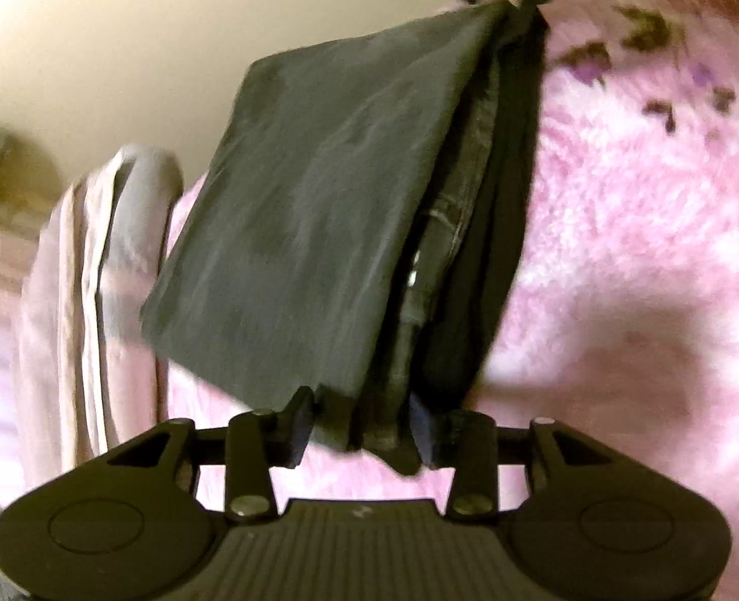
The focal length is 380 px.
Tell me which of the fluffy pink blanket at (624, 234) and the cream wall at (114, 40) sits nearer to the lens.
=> fluffy pink blanket
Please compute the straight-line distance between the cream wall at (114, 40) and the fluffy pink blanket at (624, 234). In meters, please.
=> 1.508
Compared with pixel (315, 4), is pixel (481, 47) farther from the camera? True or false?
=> false
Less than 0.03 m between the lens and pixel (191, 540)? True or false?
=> false
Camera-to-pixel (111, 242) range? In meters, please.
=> 0.416
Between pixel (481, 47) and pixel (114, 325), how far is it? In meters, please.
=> 0.459
